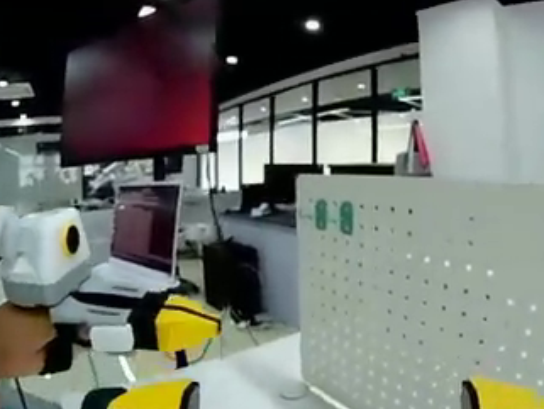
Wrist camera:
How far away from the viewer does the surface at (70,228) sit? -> 24.7 centimeters.
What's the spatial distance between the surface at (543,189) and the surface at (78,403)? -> 73.5 centimeters.
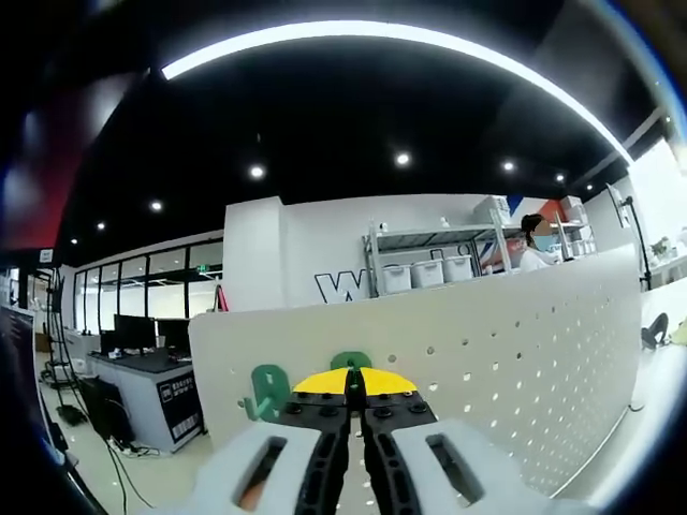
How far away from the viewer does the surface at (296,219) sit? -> 277.1 centimeters.
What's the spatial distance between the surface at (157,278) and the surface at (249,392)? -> 439.1 centimeters.
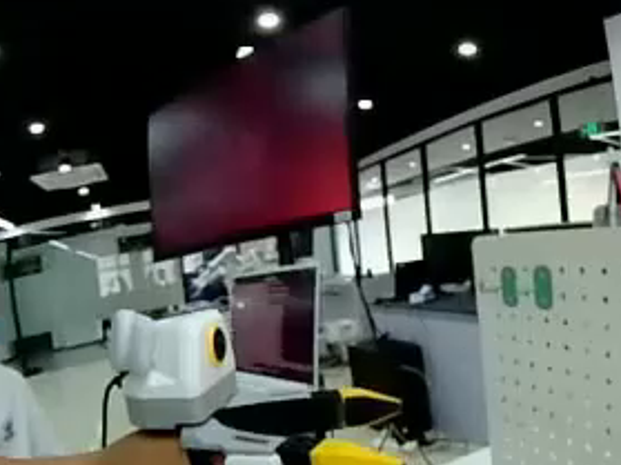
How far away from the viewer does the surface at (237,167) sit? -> 86.8 centimeters.
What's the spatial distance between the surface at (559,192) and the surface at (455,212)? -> 143.0 centimeters.
